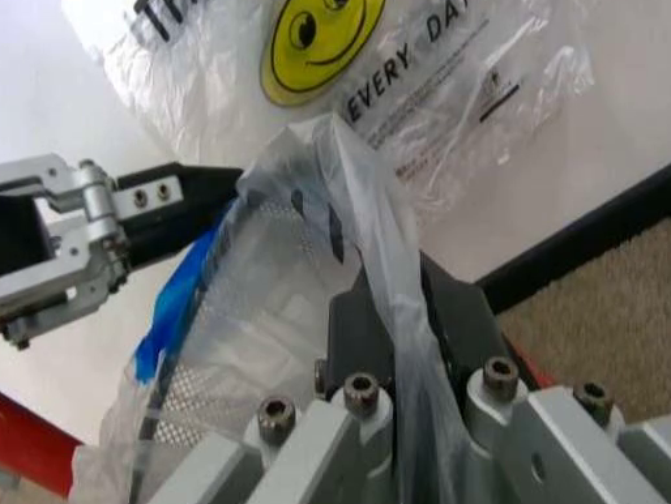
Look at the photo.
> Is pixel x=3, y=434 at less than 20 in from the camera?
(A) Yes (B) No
B
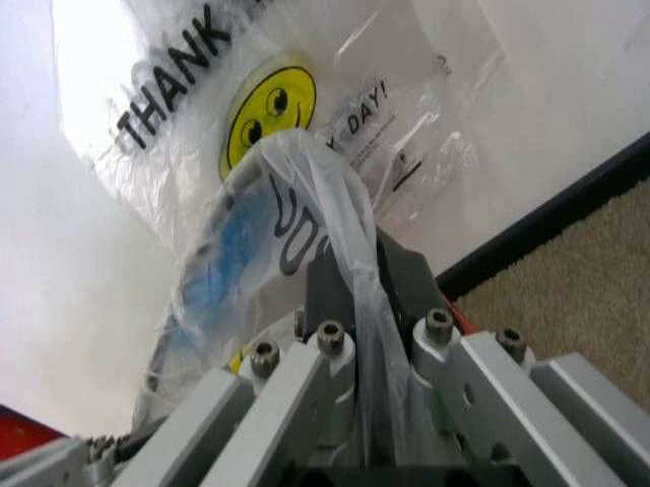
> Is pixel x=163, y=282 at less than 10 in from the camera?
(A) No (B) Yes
A
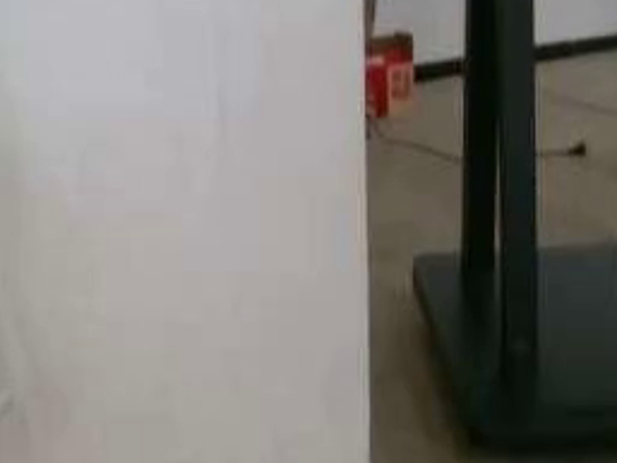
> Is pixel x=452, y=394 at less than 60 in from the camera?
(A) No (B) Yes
B
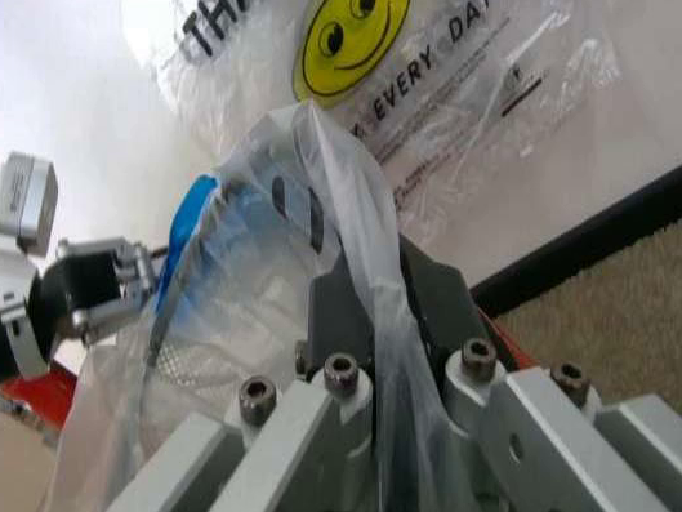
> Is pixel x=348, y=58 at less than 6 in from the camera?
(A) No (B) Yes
A
